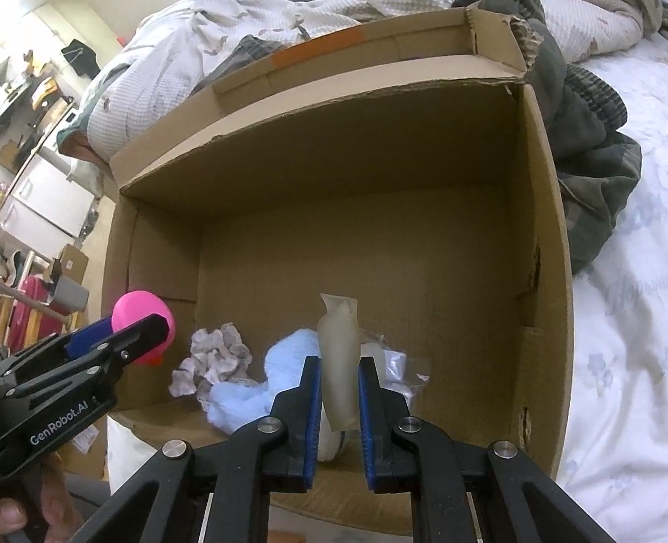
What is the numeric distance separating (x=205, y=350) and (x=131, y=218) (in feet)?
0.421

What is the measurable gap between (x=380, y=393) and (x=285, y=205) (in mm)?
192

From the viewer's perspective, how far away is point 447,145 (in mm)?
149

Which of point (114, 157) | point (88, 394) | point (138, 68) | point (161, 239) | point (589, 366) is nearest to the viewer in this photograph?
point (88, 394)

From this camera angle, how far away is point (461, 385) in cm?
17.3

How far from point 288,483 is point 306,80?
32.8 centimetres

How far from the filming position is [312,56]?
10.06 inches

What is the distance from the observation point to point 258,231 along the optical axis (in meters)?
0.262

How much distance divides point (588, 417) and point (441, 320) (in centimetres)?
13.0

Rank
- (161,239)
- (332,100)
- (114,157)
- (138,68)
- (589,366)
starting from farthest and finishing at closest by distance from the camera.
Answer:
(138,68) > (161,239) > (114,157) > (589,366) > (332,100)

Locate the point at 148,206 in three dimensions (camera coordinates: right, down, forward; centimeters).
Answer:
(-16.2, -5.9, 23.1)

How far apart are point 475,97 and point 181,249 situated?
0.265 meters

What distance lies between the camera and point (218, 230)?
28.3 centimetres

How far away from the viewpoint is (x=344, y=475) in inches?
5.35

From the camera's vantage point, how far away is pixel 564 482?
11.9cm

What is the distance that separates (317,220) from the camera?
0.784 feet

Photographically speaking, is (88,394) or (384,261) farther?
(384,261)

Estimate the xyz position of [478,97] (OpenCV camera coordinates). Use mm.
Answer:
(62, -76, 107)

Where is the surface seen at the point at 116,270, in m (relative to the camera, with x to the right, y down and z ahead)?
(-0.173, -0.004, 0.200)

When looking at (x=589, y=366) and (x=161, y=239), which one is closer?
(x=589, y=366)

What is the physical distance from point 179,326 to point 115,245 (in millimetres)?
98

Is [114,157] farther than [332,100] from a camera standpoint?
Yes

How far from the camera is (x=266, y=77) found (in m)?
0.281
